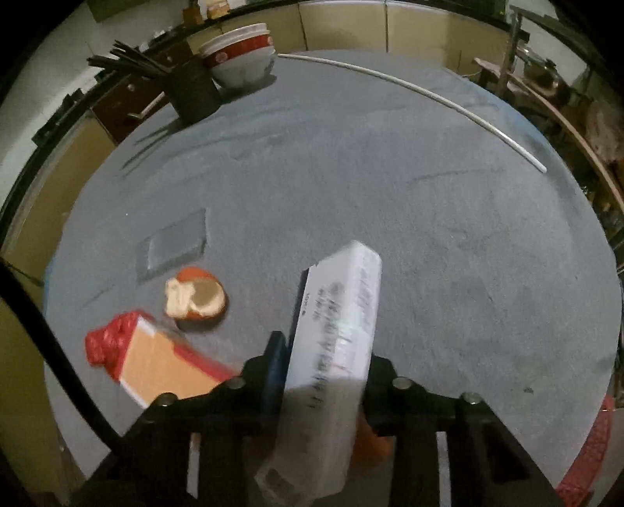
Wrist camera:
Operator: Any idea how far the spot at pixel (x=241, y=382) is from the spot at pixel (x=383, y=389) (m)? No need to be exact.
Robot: 0.05 m
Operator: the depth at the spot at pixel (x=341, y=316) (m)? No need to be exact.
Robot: 0.09 m
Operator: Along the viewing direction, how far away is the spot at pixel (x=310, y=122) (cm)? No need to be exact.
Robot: 23 cm
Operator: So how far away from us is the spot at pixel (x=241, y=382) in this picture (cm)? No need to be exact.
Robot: 8 cm
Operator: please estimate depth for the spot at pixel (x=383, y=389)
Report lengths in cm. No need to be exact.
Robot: 8 cm
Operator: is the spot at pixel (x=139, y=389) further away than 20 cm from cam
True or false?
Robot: false
